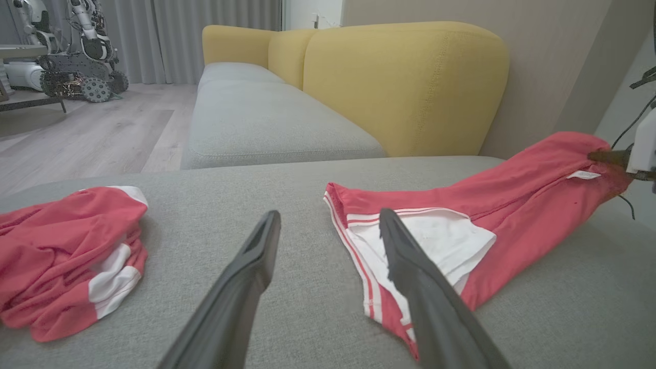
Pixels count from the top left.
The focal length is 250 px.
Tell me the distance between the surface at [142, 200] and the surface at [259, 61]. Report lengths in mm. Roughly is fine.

2655 mm

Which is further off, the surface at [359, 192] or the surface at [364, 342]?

the surface at [359, 192]

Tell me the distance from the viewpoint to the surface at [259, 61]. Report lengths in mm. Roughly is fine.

2493 mm

